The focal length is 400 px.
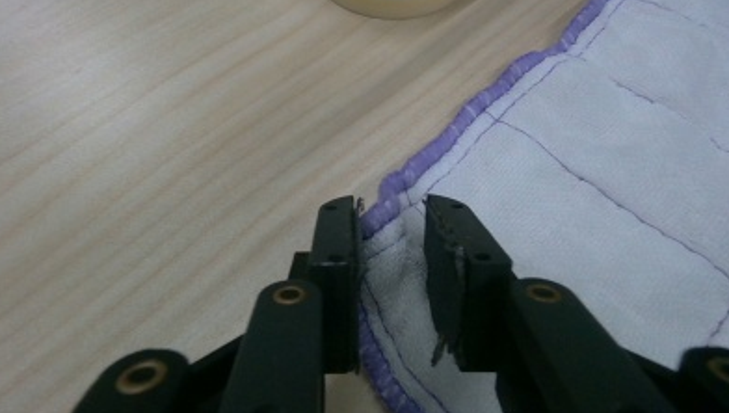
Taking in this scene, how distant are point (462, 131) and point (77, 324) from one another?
0.410 ft

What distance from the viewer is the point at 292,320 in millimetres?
61

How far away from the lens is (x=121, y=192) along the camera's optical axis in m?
0.12

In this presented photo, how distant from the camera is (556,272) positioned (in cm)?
11.3

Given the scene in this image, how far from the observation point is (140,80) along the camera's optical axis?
142mm

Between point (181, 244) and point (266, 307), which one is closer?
point (266, 307)

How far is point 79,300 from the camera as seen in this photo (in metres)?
0.11

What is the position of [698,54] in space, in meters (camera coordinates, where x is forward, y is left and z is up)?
(0.150, -0.124, 0.056)

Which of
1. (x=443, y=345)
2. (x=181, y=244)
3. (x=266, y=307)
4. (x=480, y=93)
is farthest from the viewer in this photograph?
(x=480, y=93)

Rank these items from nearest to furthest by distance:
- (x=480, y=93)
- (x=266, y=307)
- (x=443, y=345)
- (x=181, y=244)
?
1. (x=266, y=307)
2. (x=443, y=345)
3. (x=181, y=244)
4. (x=480, y=93)

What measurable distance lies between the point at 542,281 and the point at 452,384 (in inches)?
1.44

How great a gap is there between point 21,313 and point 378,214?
0.323 ft

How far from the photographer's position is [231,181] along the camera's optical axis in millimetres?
124

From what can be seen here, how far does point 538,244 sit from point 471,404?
0.05m

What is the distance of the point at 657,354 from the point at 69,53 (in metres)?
0.21

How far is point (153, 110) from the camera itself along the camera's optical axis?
0.14 meters

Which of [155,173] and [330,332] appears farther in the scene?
[155,173]

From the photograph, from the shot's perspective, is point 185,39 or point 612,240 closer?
point 612,240

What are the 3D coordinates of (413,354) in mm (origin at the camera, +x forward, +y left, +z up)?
(101, -12, -37)

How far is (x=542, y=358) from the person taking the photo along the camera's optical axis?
0.181ft

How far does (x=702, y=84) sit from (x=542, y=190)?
78 mm

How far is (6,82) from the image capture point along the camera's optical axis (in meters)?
0.14

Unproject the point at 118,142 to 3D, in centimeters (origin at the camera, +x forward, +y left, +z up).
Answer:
(13.0, 8.1, 2.1)
